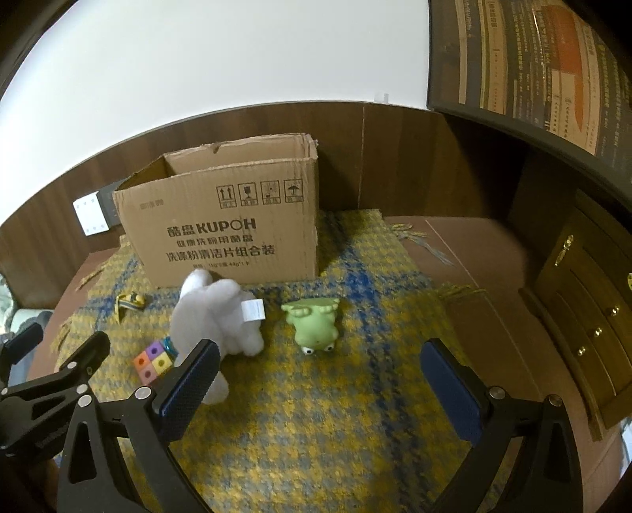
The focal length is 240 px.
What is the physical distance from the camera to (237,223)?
0.764 feet

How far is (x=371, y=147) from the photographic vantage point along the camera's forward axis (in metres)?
0.35

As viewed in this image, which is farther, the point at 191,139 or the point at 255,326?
the point at 191,139

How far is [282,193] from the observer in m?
0.22

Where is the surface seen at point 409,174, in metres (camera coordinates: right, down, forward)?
(0.162, -0.174, 0.390)

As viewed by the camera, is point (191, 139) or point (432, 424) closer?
point (432, 424)

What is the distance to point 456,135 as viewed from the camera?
341 mm

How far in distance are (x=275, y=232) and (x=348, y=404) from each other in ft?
0.58

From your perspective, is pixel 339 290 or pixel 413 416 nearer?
pixel 413 416

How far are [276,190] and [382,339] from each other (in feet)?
0.58

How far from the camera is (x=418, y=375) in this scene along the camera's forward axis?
196 mm

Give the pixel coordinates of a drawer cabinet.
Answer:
(585,300)

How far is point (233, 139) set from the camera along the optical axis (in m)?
0.32

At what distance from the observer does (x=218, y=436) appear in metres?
0.16

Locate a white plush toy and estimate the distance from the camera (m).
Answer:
(213, 316), 0.194 m

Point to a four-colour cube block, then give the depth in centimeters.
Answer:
(152, 361), 18.7 centimeters

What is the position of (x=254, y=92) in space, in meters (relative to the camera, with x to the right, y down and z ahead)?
(-0.104, -0.290, 0.305)

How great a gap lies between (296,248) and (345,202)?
195 mm

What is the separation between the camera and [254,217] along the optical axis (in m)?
0.23

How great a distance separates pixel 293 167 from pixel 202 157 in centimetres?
20.4

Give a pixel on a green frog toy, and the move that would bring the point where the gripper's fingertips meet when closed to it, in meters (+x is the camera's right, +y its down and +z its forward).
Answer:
[314,322], offset (-0.005, 0.009, 0.085)
